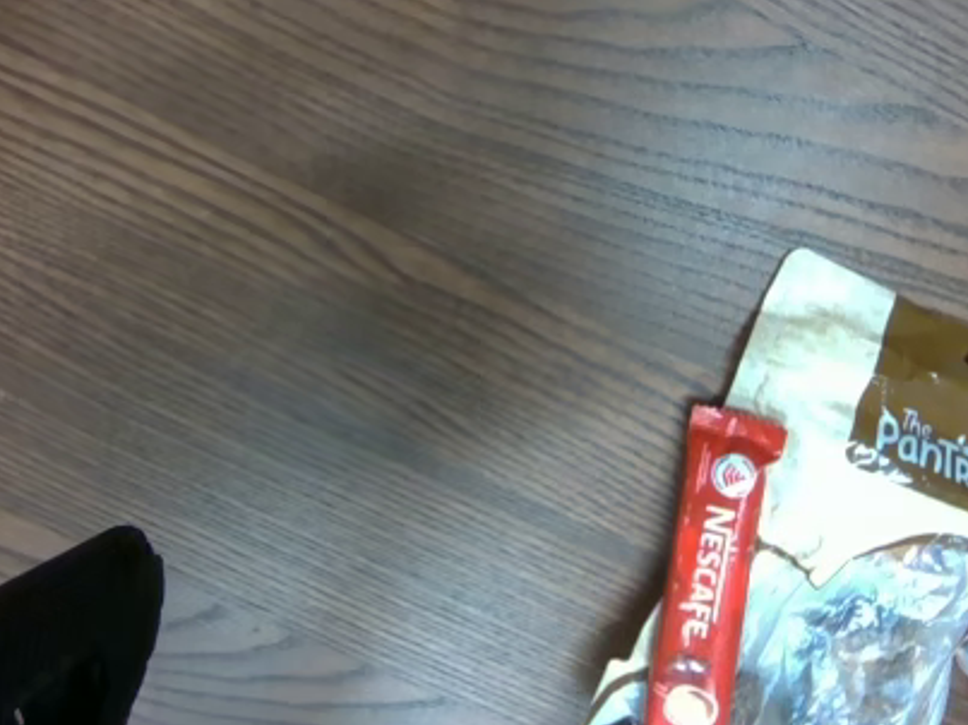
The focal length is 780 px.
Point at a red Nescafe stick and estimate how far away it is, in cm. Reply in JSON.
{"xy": [704, 570], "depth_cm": 27.4}
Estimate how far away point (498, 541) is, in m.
0.298
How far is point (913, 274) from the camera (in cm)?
28.6
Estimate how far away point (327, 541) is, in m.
0.296
